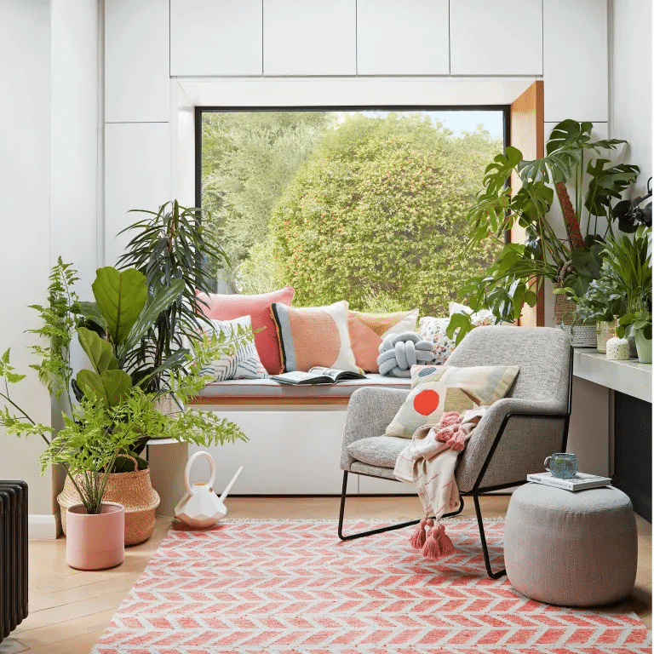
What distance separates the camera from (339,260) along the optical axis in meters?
4.99

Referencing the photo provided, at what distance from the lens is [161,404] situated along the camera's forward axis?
3617 mm

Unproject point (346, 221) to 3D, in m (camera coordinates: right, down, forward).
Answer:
(0.12, -0.68, 5.01)

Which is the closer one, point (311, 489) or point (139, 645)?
point (139, 645)

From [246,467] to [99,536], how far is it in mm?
1160

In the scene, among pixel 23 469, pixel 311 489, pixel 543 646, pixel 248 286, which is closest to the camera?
pixel 543 646

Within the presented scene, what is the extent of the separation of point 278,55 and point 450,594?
113 inches

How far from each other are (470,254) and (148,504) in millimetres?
2644

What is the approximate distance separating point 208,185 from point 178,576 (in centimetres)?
273

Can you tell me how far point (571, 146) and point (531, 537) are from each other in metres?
2.12

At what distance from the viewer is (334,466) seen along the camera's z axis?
13.1 ft

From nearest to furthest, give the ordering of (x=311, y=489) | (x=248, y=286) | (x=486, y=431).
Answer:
(x=486, y=431), (x=311, y=489), (x=248, y=286)

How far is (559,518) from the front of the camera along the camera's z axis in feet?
8.07

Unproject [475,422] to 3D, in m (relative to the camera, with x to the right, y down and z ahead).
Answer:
(0.58, 0.37, 3.02)

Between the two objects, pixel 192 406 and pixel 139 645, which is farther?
pixel 192 406

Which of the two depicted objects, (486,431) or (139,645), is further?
(486,431)

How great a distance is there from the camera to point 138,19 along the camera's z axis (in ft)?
13.5

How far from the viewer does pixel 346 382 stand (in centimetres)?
407

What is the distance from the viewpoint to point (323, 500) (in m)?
3.94

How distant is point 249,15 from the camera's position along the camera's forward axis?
13.5ft

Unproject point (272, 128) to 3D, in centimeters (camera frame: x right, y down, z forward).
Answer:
(-35, -127, 494)

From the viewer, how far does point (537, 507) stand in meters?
2.52

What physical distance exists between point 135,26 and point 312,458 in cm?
247
